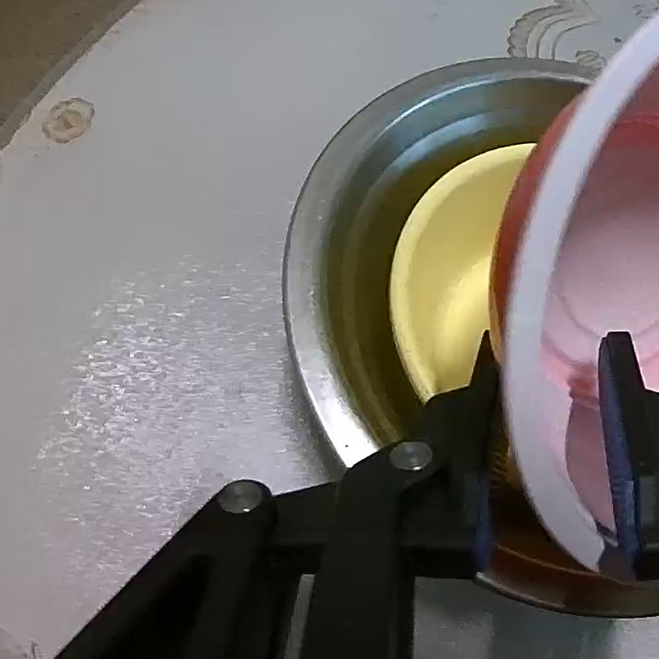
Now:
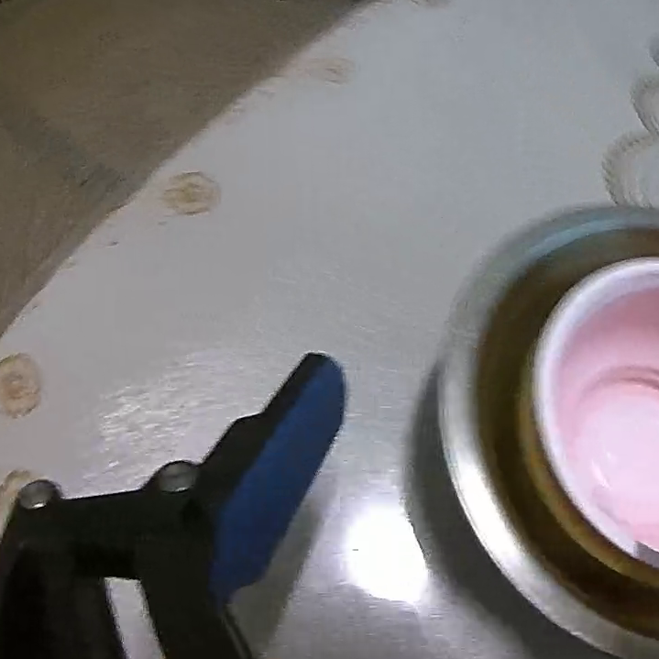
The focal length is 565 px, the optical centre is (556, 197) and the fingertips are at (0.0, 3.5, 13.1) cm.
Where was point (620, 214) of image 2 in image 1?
[511, 68]
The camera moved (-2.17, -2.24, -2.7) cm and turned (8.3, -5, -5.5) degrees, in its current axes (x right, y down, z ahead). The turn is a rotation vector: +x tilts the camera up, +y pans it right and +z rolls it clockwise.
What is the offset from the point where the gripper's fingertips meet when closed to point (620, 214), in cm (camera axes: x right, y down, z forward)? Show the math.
Same point in image 1: (511, 68)
Lens distortion: small
Corrected for the turn = (511, 68) rotated by (-8.3, 5, 5.5) degrees = (569, 151)
Disparity in y = 151 - 214 = -63 px
Pixels from centre = 151 - 197 = -46 px
Depth = (focal length · move down - pixels from centre · move ahead) / disparity = (565 · (-2.24) - (-46) · (-2.7)) / (-63) = (-1265.6 - 124.2) / (-63) = -1389.8 / (-63) = 22.1 cm
Right of the camera = (x - centre x) · depth / focal length = (620 - 556) · 22.1 / 565 = 2.5 cm
Down from the camera = (y - centre y) · depth / focal length = (214 - 197) · 22.1 / 565 = 0.7 cm
Offset = (right, down, depth) - fingertips = (2.5, 0.7, 22.1) - (0.0, 3.5, 13.1) = (2.5, -2.8, 9.0) cm
Between the fingers? no
